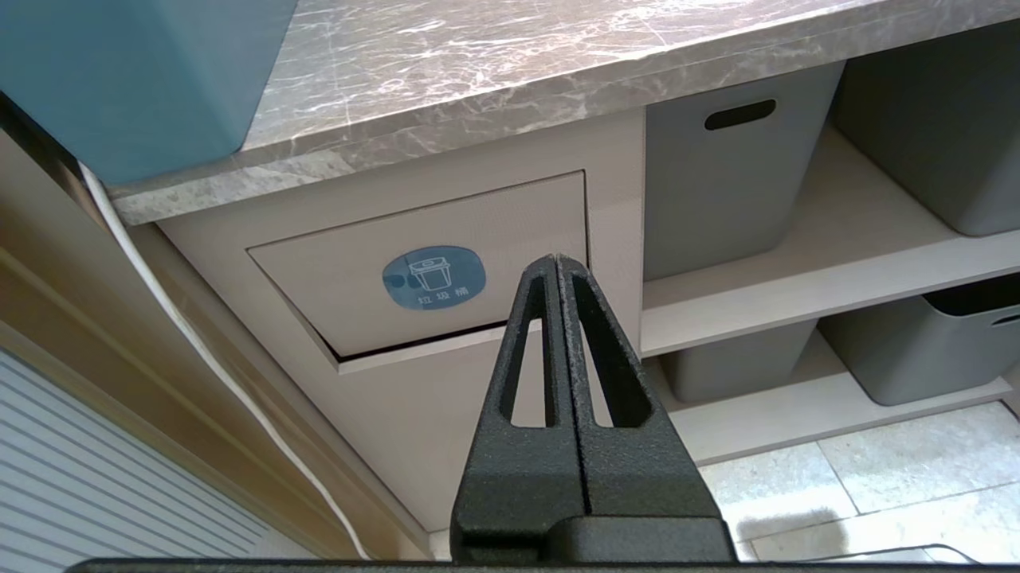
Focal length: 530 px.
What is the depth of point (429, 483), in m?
0.86
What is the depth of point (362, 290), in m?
0.52
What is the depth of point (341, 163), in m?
0.36
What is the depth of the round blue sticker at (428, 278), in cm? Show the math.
Real span ≈ 9.9 cm
Edges: (385, 287), (483, 268)
Span in pixels = sqrt((483 - 385)^2 + (287 - 268)^2) = 100 px
Depth = focal length * real span / span in pixels = 530 * 9.9 / 100 = 52.5 cm
